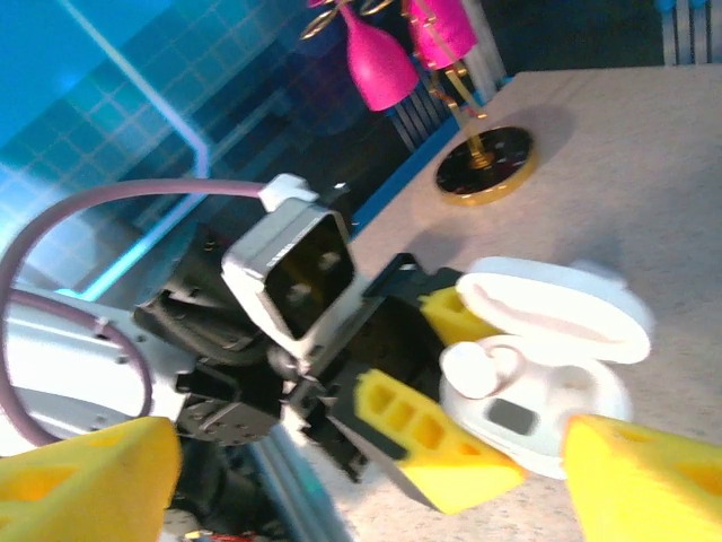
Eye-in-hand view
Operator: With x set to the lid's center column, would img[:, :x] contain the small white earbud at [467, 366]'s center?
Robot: Yes
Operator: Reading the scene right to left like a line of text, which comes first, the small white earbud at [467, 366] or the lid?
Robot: The lid
